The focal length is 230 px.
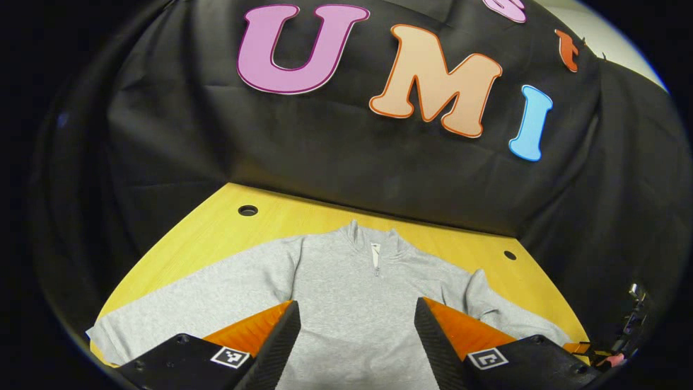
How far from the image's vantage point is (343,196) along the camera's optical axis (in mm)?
637

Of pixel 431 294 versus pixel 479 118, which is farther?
pixel 479 118

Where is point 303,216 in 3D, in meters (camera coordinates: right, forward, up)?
(-0.112, 0.580, -0.062)

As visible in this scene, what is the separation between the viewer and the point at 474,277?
0.420 m

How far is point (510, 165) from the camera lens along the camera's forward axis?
531mm

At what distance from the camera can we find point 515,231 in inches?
25.19

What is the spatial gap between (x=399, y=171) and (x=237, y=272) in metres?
0.469

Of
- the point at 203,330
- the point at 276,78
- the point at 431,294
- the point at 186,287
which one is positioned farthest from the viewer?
the point at 276,78

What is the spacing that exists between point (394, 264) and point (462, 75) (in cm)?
54.0

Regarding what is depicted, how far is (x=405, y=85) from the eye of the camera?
0.463 m

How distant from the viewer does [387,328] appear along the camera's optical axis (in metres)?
0.307

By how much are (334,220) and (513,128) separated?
0.583 m

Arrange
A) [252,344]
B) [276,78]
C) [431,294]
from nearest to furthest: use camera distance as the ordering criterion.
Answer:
[252,344] → [431,294] → [276,78]

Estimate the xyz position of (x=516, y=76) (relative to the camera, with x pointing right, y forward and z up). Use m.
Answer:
(0.447, 0.399, 0.381)

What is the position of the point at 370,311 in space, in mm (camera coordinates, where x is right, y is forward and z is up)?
(38, 340, -225)

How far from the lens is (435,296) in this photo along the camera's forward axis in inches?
14.94

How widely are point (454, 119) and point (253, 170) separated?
56.8 centimetres

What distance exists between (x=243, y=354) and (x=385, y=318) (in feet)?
1.079

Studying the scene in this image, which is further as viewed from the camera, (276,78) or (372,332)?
(276,78)

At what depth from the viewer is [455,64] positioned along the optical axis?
16.48 inches

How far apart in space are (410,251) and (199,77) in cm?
76.7

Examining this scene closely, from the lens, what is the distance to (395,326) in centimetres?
31.1

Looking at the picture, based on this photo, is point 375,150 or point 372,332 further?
point 375,150
